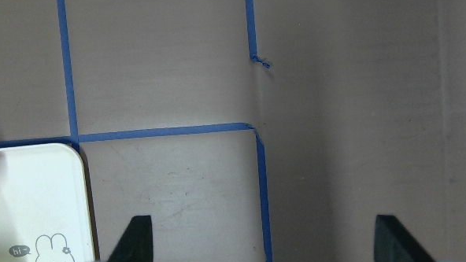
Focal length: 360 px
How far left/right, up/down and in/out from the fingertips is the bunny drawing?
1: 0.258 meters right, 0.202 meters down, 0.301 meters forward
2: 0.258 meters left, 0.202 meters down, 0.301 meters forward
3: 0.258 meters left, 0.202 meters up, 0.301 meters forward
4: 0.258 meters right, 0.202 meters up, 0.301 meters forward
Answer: 2
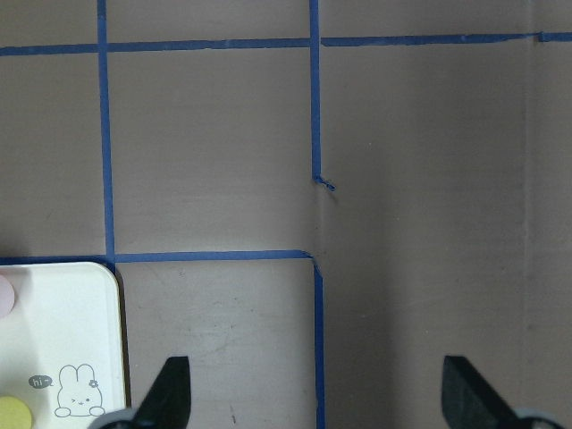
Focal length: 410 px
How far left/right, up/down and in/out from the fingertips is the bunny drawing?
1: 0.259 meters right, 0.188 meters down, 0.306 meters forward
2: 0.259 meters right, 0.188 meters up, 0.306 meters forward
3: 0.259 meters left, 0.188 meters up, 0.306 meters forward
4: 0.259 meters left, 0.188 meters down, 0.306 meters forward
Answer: 4
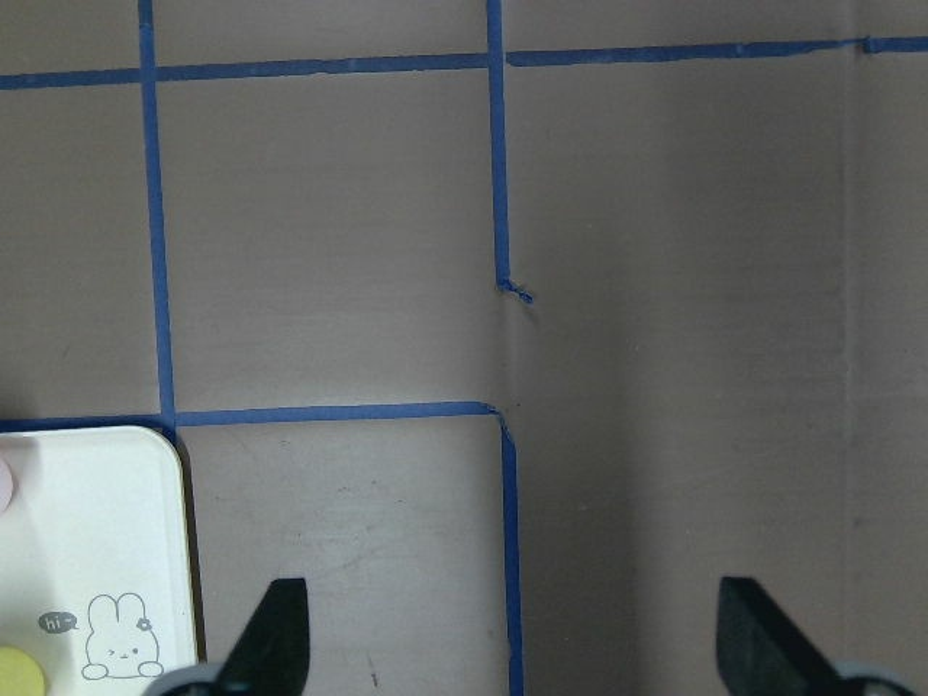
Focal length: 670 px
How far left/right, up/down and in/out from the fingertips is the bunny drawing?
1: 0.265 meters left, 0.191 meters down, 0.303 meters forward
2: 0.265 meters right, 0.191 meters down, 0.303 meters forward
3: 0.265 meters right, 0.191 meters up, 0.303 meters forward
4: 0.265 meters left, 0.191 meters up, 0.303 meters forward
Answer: 1
